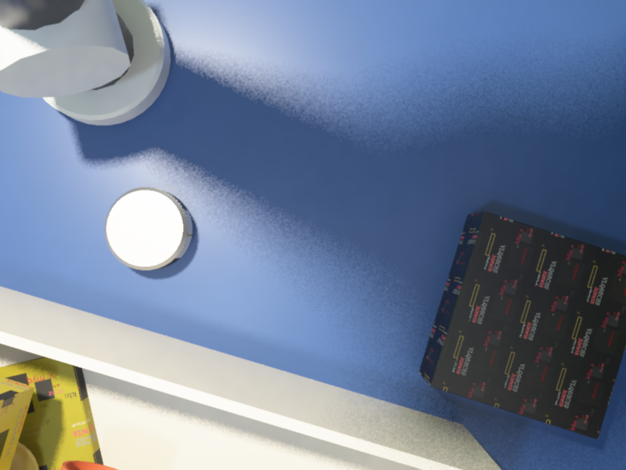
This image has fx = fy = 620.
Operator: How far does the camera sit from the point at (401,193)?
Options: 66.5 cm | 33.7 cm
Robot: 66.5 cm
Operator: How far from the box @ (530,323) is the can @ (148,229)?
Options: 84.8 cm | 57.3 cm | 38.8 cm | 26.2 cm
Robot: 38.8 cm
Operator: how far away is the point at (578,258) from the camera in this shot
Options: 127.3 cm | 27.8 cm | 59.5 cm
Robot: 59.5 cm
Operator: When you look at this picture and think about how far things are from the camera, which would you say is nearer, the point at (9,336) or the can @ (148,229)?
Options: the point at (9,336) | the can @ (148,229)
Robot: the point at (9,336)
